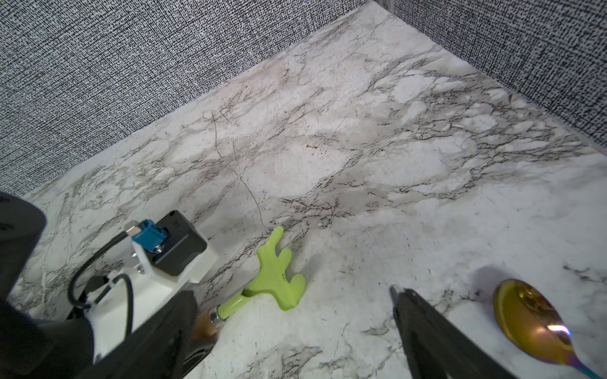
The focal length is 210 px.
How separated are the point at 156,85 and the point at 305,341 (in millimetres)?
543

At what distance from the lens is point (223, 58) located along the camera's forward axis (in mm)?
471

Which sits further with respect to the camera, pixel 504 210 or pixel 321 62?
pixel 321 62

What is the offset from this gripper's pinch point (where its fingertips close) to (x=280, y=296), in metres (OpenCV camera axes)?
(-0.015, 0.050, 0.108)

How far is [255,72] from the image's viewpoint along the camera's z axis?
1.555ft

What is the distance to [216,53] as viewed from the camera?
462 millimetres

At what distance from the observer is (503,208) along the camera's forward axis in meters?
0.20

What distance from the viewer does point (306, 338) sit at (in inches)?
7.91

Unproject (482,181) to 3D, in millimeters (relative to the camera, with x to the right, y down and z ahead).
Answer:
(191, -2, 216)

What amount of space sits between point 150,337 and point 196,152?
0.38 meters

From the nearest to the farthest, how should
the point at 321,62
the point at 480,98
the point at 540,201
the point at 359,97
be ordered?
the point at 540,201 → the point at 480,98 → the point at 359,97 → the point at 321,62

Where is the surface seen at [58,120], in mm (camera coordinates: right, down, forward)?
(-520, -129, 465)

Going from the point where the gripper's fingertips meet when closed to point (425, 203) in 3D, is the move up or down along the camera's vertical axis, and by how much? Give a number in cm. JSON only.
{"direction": "up", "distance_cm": 3.1}

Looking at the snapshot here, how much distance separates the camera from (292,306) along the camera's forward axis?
0.21m

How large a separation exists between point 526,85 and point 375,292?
0.33 meters

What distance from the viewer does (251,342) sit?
0.704 ft

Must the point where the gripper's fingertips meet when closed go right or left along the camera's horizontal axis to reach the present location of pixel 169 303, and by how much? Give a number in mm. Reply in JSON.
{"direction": "left", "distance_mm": 51}

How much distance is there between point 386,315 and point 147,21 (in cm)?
57.5

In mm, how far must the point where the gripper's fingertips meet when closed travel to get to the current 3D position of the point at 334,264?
139

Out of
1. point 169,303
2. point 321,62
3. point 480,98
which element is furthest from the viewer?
point 321,62

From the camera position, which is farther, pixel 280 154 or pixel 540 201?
pixel 280 154

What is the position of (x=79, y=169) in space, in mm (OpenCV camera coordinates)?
(-549, -34, 538)

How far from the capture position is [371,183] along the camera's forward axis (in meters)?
0.25

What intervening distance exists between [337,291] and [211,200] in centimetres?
22.2

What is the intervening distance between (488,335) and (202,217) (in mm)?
333

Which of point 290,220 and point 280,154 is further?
point 280,154

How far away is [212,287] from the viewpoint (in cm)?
25.9
